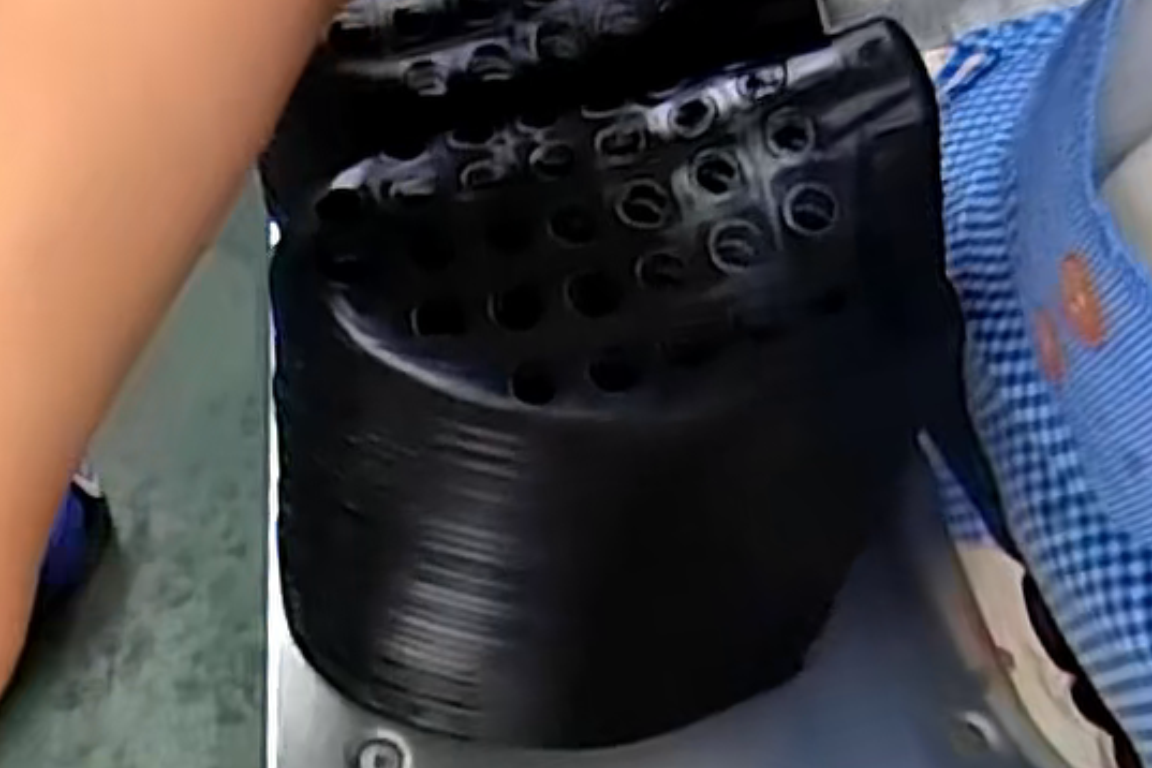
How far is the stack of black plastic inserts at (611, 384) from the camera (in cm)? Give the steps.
Endpoints: (620, 102), (620, 743)
Physical size: about 16.3 cm
Size in pixels = 743 - 102 = 641 px
Focal length: about 1310 px
Depth = focal length * physical size / size in pixels = 1310 * 16.3 / 641 = 33.3 cm
